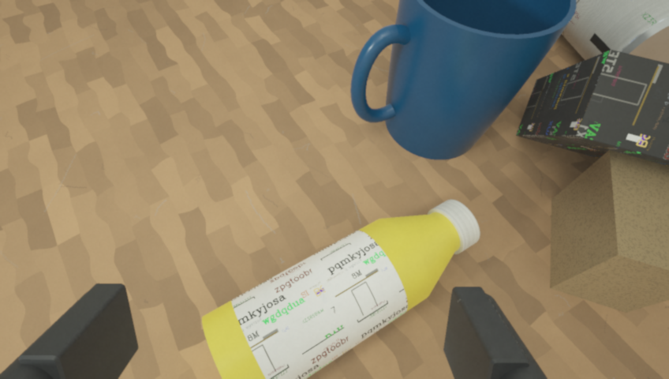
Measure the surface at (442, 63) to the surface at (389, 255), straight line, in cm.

10.7

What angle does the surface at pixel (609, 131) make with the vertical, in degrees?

49

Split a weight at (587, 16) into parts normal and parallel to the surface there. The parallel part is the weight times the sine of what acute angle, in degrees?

81

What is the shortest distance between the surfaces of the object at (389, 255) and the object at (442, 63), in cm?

4.8

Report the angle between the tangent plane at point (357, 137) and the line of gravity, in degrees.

90

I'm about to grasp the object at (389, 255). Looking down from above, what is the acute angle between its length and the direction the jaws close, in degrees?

32

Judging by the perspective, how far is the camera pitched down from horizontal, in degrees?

59

